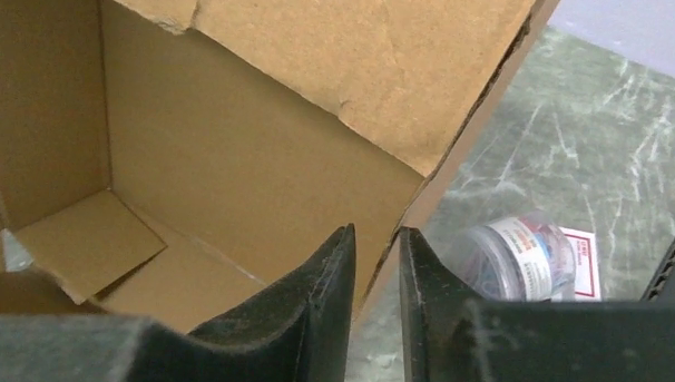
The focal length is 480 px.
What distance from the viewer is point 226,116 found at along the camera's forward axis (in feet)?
0.773

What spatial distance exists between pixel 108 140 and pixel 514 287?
24.6 cm

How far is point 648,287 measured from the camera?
327 millimetres

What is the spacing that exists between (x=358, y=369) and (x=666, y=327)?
10.89 inches

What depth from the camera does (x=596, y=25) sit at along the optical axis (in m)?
0.433

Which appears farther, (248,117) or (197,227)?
(197,227)

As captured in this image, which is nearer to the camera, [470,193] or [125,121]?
[125,121]

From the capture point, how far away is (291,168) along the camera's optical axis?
0.235m

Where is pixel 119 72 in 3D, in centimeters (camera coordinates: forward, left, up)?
(25.3, 10.7, 5.9)

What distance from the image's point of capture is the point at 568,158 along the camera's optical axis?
377mm

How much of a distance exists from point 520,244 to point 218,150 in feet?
0.579

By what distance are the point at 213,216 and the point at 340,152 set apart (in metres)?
0.112

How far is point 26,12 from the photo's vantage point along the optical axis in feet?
0.707

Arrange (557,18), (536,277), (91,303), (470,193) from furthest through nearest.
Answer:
(557,18) > (470,193) > (91,303) > (536,277)

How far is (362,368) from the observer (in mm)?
290

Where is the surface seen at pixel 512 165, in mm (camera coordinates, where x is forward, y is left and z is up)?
(368, -139, 20)

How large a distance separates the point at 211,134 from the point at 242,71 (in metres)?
0.046

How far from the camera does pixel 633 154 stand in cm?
38.6

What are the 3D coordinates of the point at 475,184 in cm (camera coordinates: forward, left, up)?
(35.6, -10.4, 0.5)

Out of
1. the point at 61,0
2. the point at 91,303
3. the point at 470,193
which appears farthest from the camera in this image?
the point at 470,193

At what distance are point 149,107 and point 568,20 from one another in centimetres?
38.6

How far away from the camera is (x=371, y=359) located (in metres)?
0.293

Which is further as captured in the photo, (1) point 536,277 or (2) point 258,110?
(1) point 536,277
